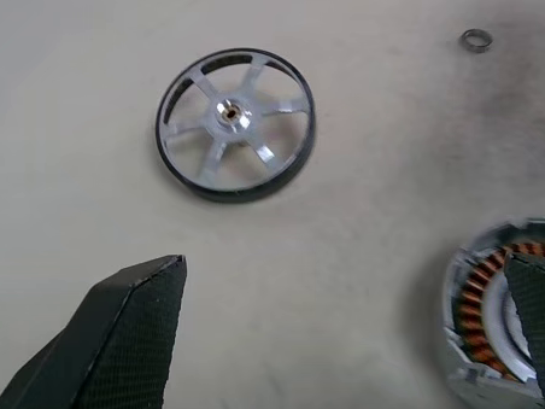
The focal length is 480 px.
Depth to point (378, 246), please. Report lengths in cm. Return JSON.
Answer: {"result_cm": 21.4}
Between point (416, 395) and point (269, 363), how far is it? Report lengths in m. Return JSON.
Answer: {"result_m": 0.059}
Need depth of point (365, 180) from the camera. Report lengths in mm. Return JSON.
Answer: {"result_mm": 231}
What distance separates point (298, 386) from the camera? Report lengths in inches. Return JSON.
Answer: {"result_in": 7.2}
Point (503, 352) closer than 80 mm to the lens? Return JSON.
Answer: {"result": false}
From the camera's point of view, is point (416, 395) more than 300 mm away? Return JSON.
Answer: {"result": false}
